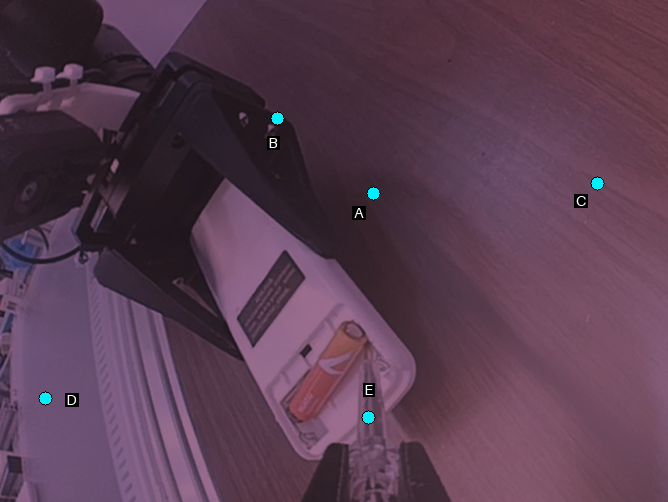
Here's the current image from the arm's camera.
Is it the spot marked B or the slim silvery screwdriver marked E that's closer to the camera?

slim silvery screwdriver marked E

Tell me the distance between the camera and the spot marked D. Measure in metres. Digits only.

0.497

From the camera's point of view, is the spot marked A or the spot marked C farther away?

spot marked A

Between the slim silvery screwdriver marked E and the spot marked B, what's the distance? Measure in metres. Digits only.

0.135

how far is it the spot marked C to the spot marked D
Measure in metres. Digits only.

0.645

